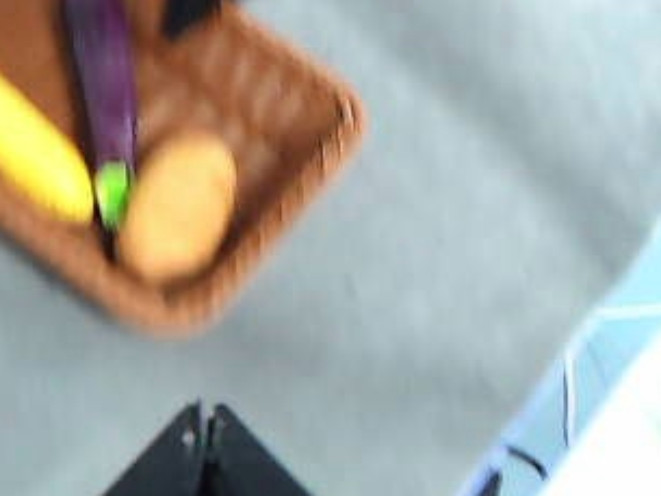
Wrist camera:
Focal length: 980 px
After spinning the image half a turn, is the yellow corn on the right-hand side? Answer in JSON.
Answer:
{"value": "yes"}
If this photo is mirrored horizontally, which side of the orange-brown potato will the yellow corn be on, right or left? Answer in JSON.
Answer:
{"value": "right"}
Moving the orange-brown potato away from the photo's centre by pushing: which side is the pusher on, left or right? Answer in JSON.
Answer:
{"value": "right"}
Suppose a fan blew on the purple eggplant from the side that faces the centre of the picture. Which way would it get pushed, right or left? Answer in JSON.
Answer:
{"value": "left"}
Suppose the wrist-camera picture is spun 180 degrees. Of the purple eggplant or the orange-brown potato, which ends up closer to the image's bottom? Answer in JSON.
Answer:
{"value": "the purple eggplant"}
